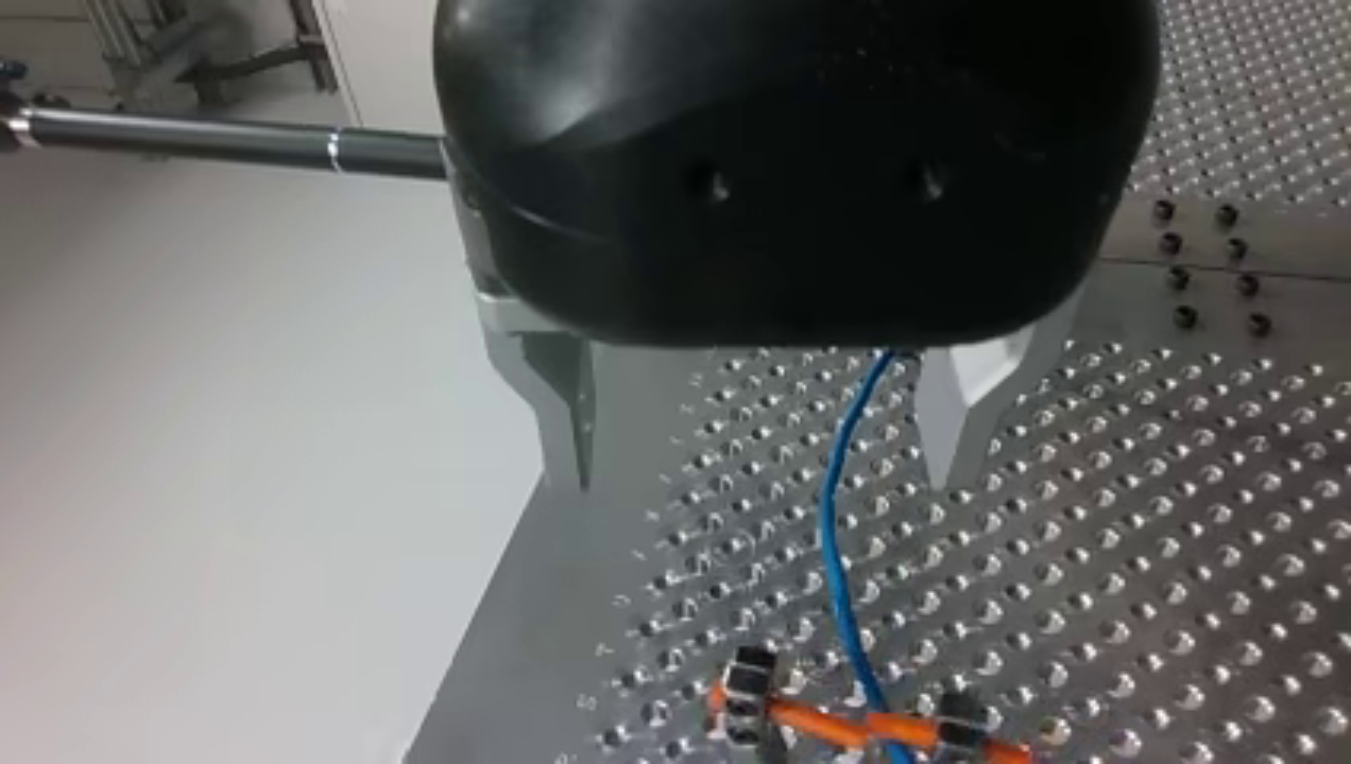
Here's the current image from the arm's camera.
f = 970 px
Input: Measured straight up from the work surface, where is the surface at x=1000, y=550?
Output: ~0.0 cm
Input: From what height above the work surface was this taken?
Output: ~28.0 cm
